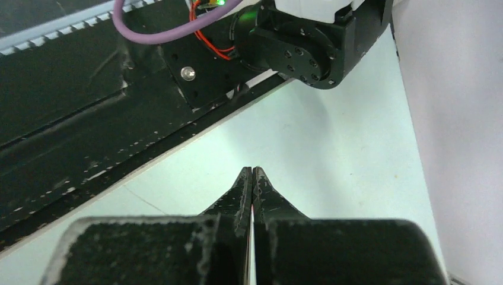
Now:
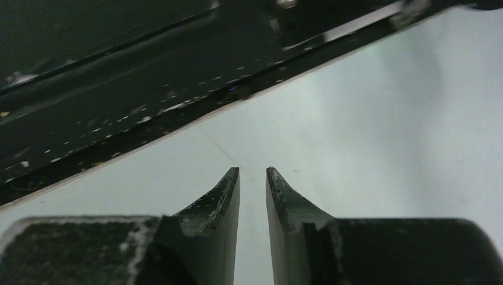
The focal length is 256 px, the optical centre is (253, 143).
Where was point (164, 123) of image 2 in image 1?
[91, 187]
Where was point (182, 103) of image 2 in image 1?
[105, 170]
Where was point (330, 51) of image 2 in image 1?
[234, 105]
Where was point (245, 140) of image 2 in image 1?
[169, 190]
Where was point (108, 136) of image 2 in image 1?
[31, 212]
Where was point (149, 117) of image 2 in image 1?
[73, 188]
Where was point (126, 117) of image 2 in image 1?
[49, 192]
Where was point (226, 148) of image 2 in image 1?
[153, 200]
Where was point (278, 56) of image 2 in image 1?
[188, 117]
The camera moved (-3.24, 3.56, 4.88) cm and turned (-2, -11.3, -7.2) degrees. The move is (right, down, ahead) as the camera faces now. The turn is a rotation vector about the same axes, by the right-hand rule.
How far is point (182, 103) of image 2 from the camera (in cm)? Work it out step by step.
Match in image 1: (105, 170)
Lens distortion: small
Corrected for the turn = (105, 170) rotated by (2, 11.3, 7.2) degrees = (165, 145)
Shift in y = 145 - 103 = 42 px
Pixels from centre = 145 - 143 = 2 px
Depth = (focal length * move down - pixels from centre * move ahead) / shift = (256 * 3.56 - 2 * 4.88) / 42 = (911.36 - 9.76) / 42 = 901.6 / 42 = 21.5 cm
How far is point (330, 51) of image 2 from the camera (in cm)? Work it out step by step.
Match in image 1: (234, 105)
Lens distortion: small
Corrected for the turn = (234, 105) rotated by (2, 11.3, 7.2) degrees = (290, 97)
Shift in y = 97 - 51 = 46 px
Pixels from centre = 97 - 143 = -46 px
Depth = (focal length * move down - pixels from centre * move ahead) / shift = (256 * 3.56 - (-46) * 4.88) / 46 = (911.36 - (-224.48)) / 46 = 1135.84 / 46 = 24.7 cm
